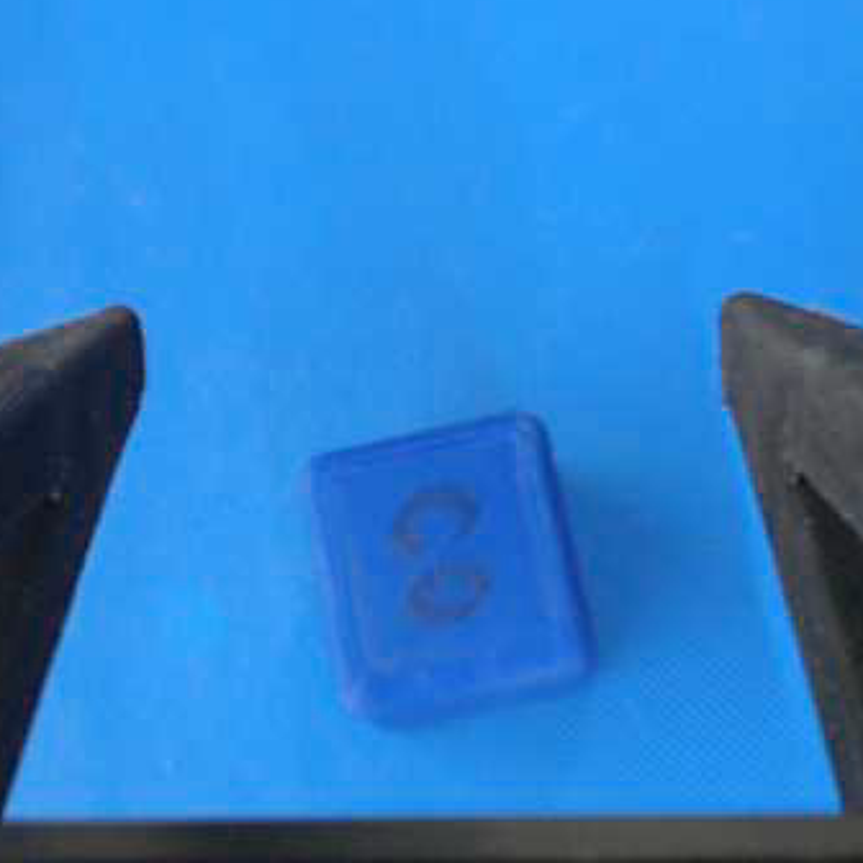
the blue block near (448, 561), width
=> 4 cm
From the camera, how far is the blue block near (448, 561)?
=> 26 cm
